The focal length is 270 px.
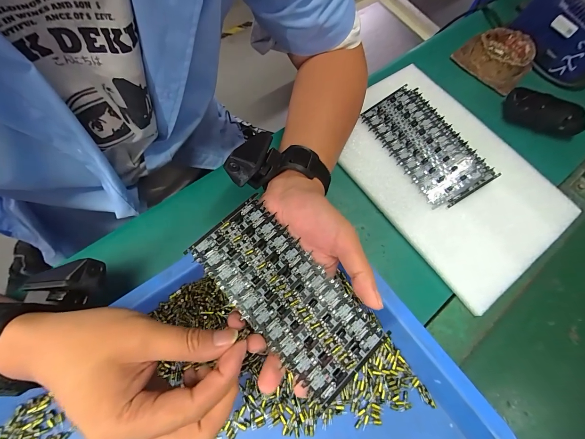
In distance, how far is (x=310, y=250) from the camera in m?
0.24

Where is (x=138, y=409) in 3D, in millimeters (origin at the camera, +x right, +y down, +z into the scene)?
(-89, 110, 156)

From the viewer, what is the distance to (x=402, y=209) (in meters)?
0.34

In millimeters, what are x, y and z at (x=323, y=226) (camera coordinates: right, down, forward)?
(26, 6, 224)

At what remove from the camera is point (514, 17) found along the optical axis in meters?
0.44

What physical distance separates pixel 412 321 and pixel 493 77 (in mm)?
404

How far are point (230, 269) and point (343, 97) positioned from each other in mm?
252

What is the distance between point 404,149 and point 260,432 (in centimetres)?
35.8

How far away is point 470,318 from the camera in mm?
305

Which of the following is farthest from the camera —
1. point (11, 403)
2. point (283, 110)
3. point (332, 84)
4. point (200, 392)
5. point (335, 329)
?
point (283, 110)

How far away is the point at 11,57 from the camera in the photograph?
19.0 centimetres

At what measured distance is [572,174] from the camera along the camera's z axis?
379 millimetres

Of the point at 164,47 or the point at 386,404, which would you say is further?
the point at 386,404

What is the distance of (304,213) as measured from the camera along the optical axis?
9.10 inches

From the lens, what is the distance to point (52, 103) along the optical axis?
0.23 meters

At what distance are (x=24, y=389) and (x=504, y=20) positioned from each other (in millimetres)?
762

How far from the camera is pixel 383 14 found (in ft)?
2.63

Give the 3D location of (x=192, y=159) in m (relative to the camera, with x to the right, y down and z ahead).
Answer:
(-0.160, -0.095, 0.432)

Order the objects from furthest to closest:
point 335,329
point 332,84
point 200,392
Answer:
1. point 332,84
2. point 335,329
3. point 200,392

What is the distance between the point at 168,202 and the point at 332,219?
0.22m

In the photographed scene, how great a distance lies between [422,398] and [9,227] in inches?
23.26

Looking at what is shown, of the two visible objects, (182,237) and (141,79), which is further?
(182,237)
